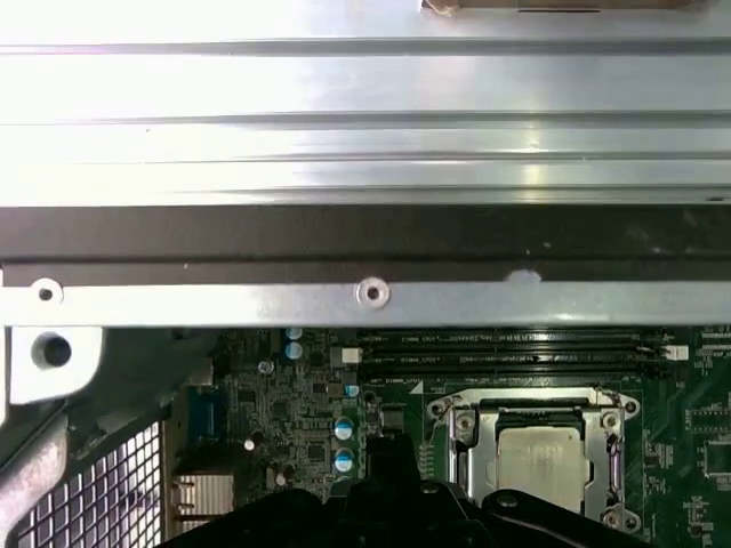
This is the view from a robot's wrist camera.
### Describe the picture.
A dark gripper reaches over a circuit board with a processor socket and memory slots, below a wide metal frame with ridged silver panels.

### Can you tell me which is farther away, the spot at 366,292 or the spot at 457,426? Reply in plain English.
For the spot at 366,292 versus the spot at 457,426, the deeper object is the spot at 457,426.

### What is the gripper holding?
The gripper doesn't appear to be holding anything.

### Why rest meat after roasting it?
Resting helps the meat keep its juices when it is sliced.

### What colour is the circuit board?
Dark green

